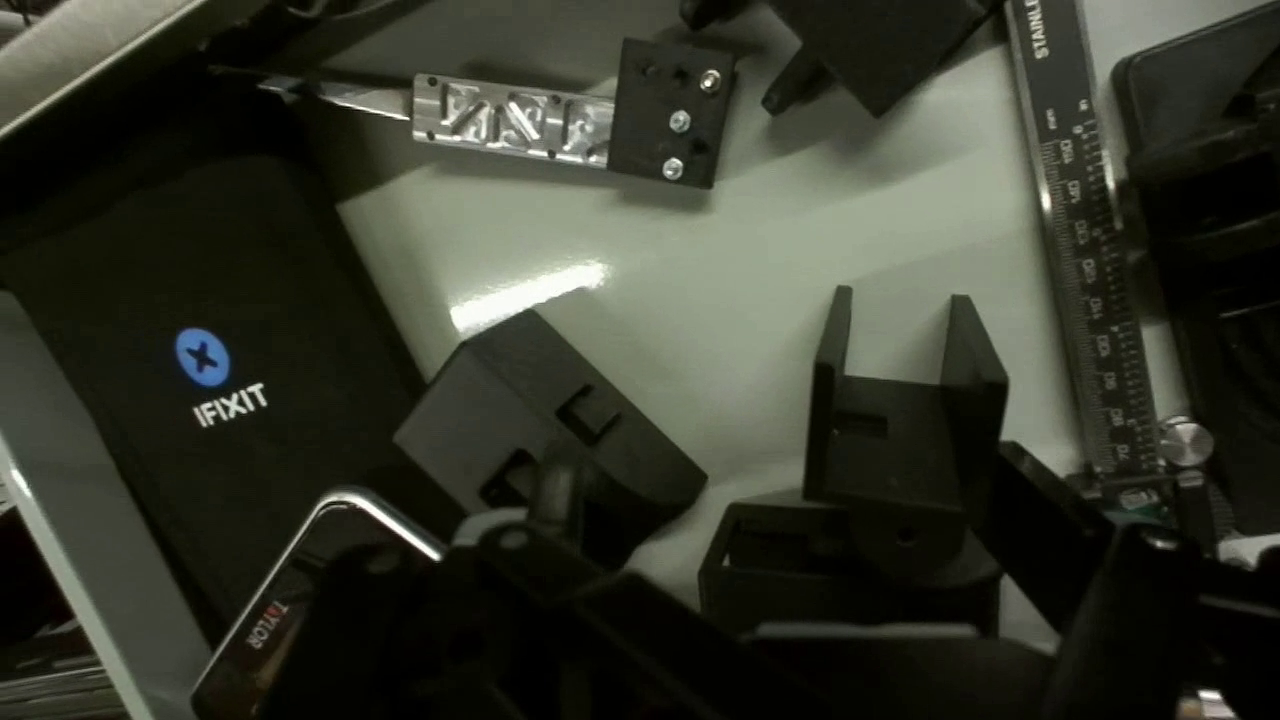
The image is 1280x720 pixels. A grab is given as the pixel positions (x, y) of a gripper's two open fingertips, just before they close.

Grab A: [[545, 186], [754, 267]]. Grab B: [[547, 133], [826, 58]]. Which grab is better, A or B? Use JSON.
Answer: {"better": "B", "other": "misses"}

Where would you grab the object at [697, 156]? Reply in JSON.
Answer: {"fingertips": [[592, 100], [769, 131]]}

